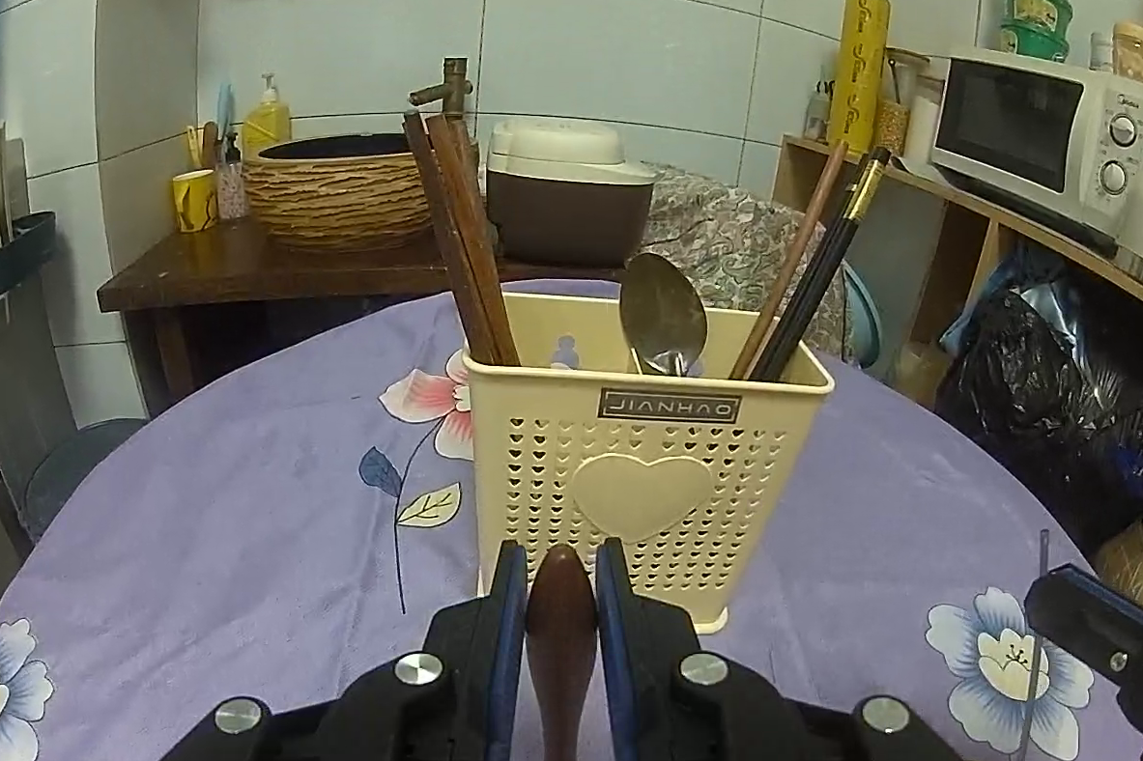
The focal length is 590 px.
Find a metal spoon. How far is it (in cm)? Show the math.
Pixel: (664, 327)
Endpoints: (619, 314), (706, 314)
Size in the image = 706 - 619 = 87 px
Physical size ≈ 3.9 cm
Distance from the camera = focal length * physical size / size in the image = 590 * 3.9 / 87 = 26.4 cm
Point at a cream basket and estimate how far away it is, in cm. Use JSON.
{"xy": [644, 502], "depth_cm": 23.8}
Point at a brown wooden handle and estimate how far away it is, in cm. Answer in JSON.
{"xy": [559, 662], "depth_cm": 11.4}
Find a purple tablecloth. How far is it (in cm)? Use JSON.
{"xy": [224, 531], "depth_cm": 31.4}
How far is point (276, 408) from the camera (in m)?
0.426
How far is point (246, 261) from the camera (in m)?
0.758
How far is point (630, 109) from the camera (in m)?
1.130
